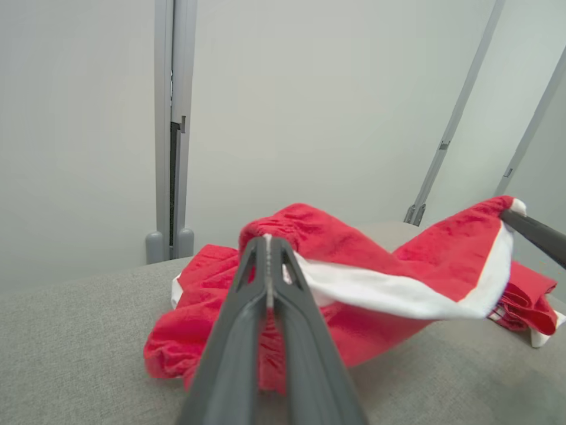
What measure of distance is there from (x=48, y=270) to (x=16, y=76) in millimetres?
371

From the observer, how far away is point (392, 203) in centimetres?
119.3

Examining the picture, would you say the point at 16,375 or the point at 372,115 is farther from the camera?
the point at 372,115

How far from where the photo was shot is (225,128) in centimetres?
66.3

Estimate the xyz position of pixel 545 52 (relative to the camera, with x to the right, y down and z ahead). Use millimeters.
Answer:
(924, -563, 1019)

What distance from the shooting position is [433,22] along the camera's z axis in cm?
87.1

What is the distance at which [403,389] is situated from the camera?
253 mm

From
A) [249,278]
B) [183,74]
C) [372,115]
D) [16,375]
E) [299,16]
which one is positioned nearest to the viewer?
[249,278]

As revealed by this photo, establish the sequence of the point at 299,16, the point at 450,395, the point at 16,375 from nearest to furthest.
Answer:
the point at 16,375 → the point at 450,395 → the point at 299,16

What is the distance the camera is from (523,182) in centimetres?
112.0

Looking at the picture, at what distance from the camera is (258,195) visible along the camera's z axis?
800 millimetres

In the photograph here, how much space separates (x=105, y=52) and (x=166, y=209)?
12.90 inches

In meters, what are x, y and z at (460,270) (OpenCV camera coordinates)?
(0.135, 0.044, 0.220)

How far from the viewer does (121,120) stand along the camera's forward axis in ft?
1.769

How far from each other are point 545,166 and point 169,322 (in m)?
1.372

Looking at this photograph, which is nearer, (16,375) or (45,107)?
(16,375)

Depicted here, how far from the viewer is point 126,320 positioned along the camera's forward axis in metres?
0.274

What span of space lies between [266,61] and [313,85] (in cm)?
14.9

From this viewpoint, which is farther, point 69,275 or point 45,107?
point 69,275

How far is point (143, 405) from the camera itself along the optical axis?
202 mm

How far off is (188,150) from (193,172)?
5.2cm

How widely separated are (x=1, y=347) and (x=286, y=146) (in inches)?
26.46

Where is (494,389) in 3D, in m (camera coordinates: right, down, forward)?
(0.208, 0.174, 0.274)
